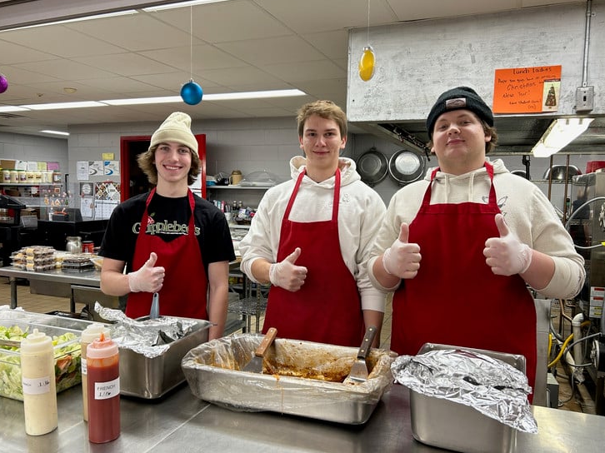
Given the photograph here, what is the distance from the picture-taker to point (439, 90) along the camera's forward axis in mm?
2990

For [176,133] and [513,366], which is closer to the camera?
[513,366]

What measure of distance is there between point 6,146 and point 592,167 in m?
11.2

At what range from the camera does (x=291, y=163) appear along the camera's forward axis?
2.35 meters

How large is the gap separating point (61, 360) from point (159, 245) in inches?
29.6

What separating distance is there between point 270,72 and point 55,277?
2701 mm

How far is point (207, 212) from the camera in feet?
6.74

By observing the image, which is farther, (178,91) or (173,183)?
(178,91)

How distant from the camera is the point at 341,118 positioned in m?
1.99

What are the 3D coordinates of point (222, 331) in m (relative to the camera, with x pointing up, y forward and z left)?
(-0.47, 2.06, 0.36)

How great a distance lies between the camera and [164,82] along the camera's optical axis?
16.1 feet

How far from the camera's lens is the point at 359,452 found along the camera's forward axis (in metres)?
1.05

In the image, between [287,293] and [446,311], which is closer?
[446,311]

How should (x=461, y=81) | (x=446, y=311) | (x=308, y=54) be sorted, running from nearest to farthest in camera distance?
(x=446, y=311) < (x=461, y=81) < (x=308, y=54)

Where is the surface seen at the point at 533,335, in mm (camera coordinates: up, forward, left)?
(-371, 1583, -787)

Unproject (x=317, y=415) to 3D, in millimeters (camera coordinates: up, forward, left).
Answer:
(-465, 1136, -35)

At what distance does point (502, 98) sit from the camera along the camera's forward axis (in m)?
2.85

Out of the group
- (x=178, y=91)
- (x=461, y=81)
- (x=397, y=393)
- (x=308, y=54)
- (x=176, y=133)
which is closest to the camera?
(x=397, y=393)

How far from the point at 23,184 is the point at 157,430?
10.2 meters

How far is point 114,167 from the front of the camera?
8.32 metres

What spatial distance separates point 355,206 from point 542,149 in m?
2.85

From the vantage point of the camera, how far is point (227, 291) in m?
2.04

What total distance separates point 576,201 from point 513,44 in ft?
7.72
